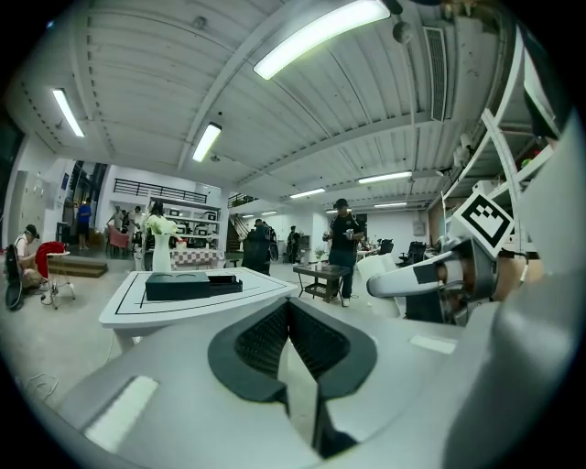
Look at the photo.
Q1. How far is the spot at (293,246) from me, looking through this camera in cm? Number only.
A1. 548

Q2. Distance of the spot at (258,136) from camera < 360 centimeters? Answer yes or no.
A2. Yes.

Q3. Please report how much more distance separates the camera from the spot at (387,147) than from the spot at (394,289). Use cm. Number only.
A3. 209

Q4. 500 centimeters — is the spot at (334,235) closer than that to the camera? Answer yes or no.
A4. Yes.

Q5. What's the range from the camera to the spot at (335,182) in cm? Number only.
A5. 414

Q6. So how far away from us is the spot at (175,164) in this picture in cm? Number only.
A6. 290

